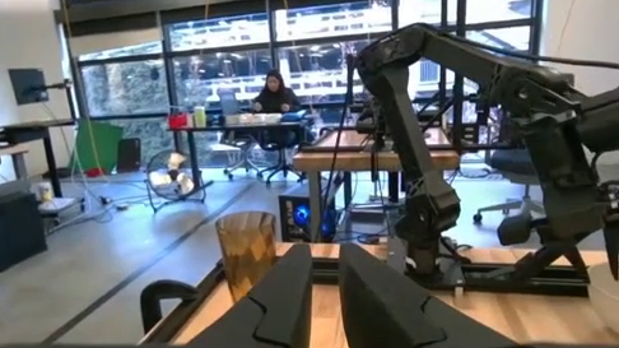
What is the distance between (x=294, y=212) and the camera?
98.58 inches

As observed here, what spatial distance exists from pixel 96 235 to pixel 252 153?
1885mm

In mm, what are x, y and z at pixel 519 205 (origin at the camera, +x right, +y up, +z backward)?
(1595, -247, -3213)

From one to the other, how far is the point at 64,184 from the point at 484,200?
4.594 metres

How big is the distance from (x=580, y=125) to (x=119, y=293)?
101.38 inches

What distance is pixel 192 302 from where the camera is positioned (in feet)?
2.172

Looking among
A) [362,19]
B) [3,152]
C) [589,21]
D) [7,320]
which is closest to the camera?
[7,320]

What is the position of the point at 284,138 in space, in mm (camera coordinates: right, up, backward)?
(-243, 334, -3932)

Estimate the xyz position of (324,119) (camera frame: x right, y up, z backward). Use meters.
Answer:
(0.145, 0.574, -4.417)

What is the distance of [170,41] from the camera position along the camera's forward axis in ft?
15.587

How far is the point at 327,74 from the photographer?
4569 mm

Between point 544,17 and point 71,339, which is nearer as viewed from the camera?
point 71,339

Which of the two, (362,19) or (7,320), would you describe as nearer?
(7,320)

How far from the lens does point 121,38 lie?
4.811m

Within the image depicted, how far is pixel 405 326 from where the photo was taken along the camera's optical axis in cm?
6.4

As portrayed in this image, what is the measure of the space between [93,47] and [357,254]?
5654 millimetres

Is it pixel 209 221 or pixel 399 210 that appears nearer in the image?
pixel 399 210

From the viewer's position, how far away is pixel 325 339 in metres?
0.571

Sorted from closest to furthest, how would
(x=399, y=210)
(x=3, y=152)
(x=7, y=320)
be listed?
(x=399, y=210), (x=7, y=320), (x=3, y=152)

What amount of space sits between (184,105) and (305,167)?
3.346 meters

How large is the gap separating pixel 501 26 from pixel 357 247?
15.752 feet

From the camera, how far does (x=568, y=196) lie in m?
0.510

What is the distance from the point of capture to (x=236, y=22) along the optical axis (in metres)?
4.627
